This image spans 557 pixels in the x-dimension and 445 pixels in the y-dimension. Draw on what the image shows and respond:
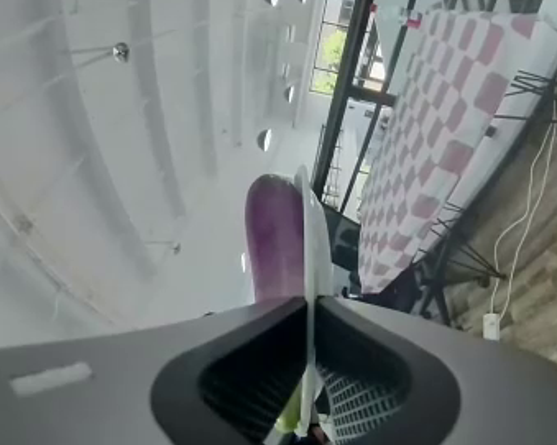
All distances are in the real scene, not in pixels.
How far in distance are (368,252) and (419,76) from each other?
2.542 ft

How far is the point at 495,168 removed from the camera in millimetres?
1052

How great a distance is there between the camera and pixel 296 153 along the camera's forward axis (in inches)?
275.49

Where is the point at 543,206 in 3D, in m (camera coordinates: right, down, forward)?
(1.218, -0.024, 0.781)

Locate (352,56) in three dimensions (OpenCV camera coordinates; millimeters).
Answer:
(326, -762, 951)

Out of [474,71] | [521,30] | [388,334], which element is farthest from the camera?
[474,71]

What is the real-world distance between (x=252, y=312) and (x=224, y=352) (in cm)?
2.6

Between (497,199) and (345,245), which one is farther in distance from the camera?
(345,245)

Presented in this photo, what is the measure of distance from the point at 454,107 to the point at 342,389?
67.3cm

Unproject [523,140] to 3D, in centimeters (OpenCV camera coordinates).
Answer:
(126.2, -38.4, 87.3)

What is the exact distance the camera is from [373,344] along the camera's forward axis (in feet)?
0.25

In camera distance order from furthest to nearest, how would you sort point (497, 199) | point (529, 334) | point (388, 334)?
point (497, 199) → point (529, 334) → point (388, 334)

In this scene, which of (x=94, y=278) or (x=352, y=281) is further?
(x=94, y=278)

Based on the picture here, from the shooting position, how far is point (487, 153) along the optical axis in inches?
43.90

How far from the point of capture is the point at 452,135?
0.49 m

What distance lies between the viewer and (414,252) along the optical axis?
32.05 inches

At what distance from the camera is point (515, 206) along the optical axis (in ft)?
3.16

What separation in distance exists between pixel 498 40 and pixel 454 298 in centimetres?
159.8

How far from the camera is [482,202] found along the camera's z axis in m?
1.23

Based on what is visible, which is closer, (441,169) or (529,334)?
(441,169)

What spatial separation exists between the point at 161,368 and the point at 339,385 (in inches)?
2.75

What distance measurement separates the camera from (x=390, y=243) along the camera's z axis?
2.764 feet

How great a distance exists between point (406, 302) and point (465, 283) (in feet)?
1.66
